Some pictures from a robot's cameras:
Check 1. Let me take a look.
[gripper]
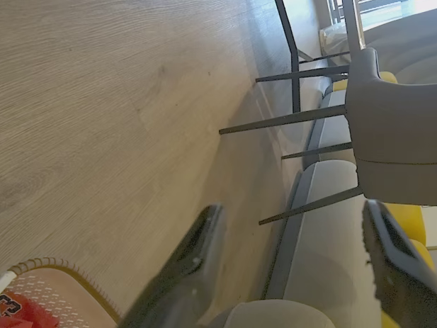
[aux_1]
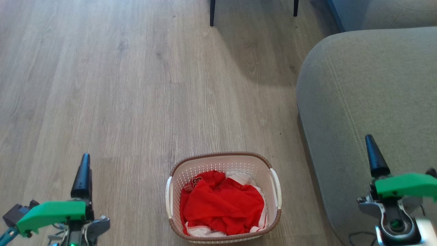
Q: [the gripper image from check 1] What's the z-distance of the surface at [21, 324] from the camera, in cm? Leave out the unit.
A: 43.8
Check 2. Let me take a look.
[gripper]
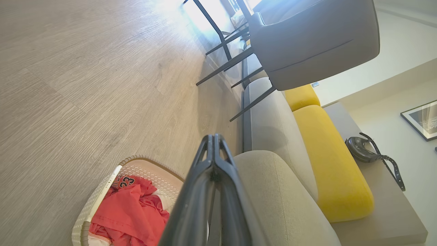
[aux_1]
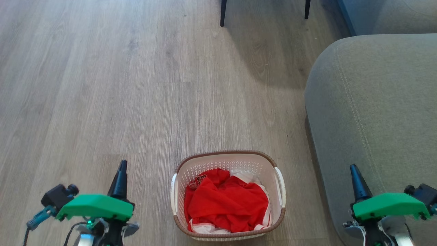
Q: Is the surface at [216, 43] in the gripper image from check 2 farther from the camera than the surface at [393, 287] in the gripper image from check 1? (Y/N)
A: Y
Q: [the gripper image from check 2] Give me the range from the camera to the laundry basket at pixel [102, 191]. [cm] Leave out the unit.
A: 30.0
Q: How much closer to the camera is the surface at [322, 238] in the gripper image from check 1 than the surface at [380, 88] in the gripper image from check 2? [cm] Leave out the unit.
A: 76.4
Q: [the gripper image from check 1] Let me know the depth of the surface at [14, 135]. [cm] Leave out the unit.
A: 58.0
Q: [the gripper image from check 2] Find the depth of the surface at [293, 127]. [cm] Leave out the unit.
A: 132.4
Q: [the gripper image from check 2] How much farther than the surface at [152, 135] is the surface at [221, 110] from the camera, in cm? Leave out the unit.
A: 58.9
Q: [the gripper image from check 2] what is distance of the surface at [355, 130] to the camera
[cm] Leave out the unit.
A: 190.4
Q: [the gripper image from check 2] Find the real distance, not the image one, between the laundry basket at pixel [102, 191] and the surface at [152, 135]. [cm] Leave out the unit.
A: 35.9
